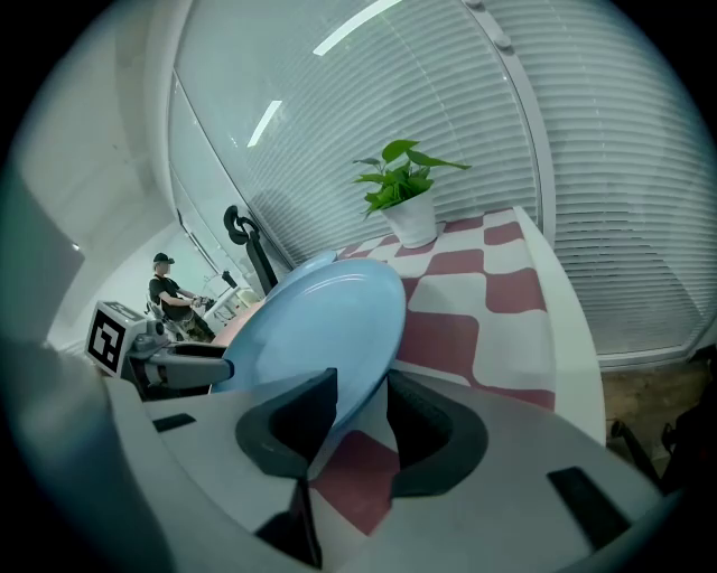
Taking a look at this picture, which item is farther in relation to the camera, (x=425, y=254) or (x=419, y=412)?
(x=425, y=254)

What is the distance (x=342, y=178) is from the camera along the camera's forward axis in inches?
18.44

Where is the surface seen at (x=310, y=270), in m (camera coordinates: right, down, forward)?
(-0.163, -0.052, 0.545)

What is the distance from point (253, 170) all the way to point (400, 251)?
765 millimetres

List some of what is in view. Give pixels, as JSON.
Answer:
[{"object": "person", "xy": [168, 294]}]

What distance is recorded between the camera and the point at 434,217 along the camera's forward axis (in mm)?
299

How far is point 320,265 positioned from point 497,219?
474mm

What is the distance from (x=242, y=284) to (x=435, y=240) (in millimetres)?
1501

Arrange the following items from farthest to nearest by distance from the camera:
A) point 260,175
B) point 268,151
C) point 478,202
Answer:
point 260,175 → point 268,151 → point 478,202

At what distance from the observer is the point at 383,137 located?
335 millimetres

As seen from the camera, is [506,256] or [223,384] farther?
[506,256]

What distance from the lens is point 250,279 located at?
120.1 cm

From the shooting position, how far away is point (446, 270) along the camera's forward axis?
227mm

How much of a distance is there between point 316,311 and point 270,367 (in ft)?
0.304

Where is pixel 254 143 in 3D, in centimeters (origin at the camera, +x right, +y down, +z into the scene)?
(-42.6, -57.6, 49.4)

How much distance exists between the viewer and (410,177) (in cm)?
26.5

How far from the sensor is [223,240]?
4.274 ft

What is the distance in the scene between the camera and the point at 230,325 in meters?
0.469
